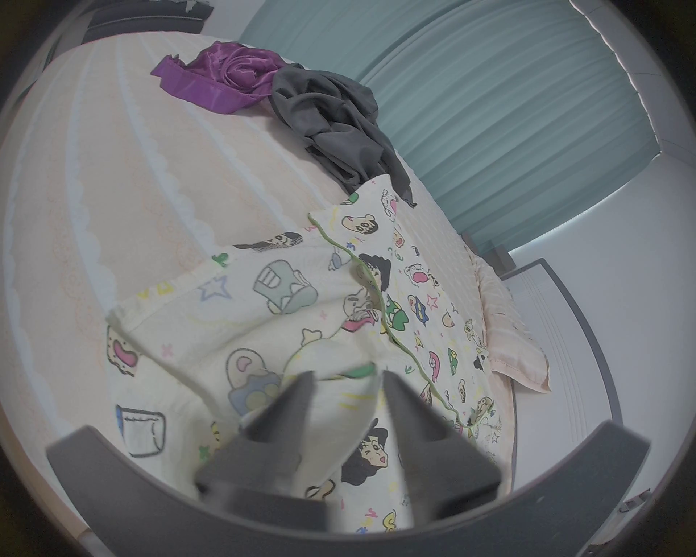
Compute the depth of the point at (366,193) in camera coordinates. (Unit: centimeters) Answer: Around 25.7 cm
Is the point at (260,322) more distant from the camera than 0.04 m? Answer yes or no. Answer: Yes
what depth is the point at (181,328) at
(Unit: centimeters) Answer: Around 8.2 cm
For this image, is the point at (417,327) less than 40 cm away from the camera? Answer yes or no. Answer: Yes
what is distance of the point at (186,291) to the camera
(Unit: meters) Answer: Around 0.092 m
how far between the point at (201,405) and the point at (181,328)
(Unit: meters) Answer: Around 0.044 m
